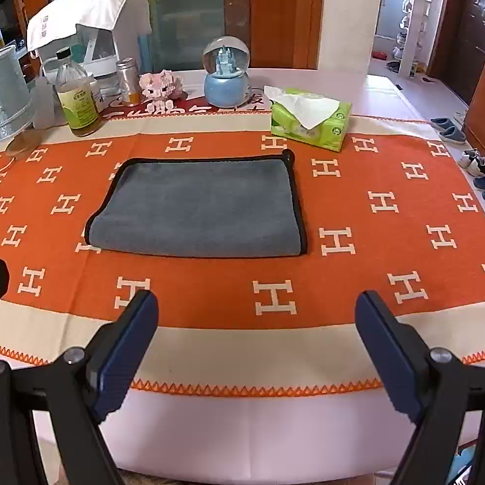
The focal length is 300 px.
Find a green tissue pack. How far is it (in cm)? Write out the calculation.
Location: (294, 105)
Edges: (271, 108), (347, 128)
Apparent span = √((347 - 271)² + (128 - 108)²) = 79 px
Physical span ≈ 13.5 cm
Depth = focal length · physical span / apparent span = 300 · 13.5 / 79 = 51.3 cm
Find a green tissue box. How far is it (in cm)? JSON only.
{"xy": [327, 134], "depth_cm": 49.6}
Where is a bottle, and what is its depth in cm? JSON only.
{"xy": [73, 83], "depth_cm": 48.0}
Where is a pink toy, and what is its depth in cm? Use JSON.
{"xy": [161, 87], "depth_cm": 59.1}
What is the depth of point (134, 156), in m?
0.513
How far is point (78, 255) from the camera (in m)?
0.374
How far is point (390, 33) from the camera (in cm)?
267.3
